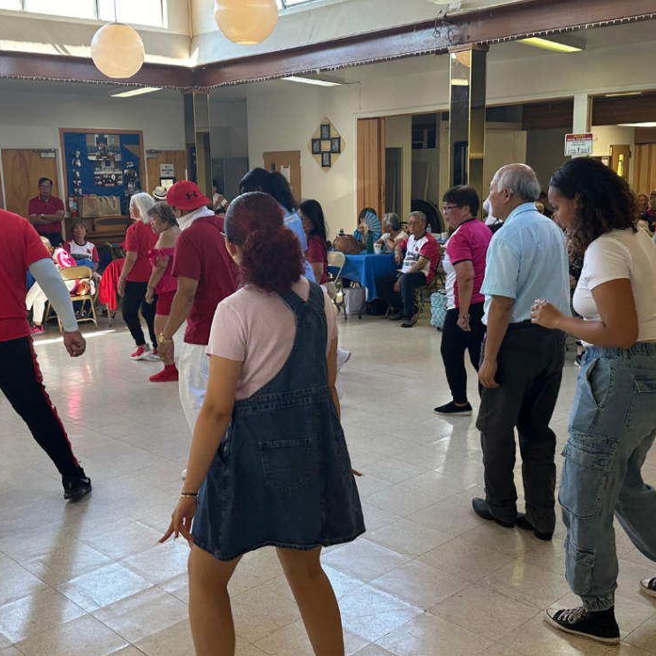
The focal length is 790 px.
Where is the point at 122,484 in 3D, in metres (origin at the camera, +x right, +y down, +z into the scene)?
(-1.10, 0.83, 4.15)

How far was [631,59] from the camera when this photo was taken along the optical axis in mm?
9841

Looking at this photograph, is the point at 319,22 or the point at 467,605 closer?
the point at 467,605

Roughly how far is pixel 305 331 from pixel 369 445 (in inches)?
114

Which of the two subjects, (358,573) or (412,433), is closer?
(358,573)

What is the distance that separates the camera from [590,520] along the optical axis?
8.33 feet

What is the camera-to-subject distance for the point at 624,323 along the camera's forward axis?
2376 millimetres

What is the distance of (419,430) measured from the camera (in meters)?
5.05

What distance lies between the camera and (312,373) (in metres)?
1.95

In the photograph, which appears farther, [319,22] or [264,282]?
[319,22]

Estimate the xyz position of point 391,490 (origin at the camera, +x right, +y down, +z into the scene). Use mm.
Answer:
(321, 826, 4016)

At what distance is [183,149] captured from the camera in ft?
47.9

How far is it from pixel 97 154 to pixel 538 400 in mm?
11429

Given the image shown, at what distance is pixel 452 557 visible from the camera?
327cm

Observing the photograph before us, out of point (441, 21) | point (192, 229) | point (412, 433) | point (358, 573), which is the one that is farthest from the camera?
point (441, 21)

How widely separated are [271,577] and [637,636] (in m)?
1.32

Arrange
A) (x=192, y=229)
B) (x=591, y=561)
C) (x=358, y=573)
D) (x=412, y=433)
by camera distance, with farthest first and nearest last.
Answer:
(x=412, y=433) > (x=192, y=229) > (x=358, y=573) > (x=591, y=561)

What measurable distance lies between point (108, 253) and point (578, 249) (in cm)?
1012

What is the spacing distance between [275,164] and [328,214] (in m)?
1.65

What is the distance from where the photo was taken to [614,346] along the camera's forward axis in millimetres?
2408

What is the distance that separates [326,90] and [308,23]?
3726 mm

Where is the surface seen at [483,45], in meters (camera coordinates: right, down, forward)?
(1.59, -2.89, 8.11)

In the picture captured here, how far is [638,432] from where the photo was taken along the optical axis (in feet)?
8.12
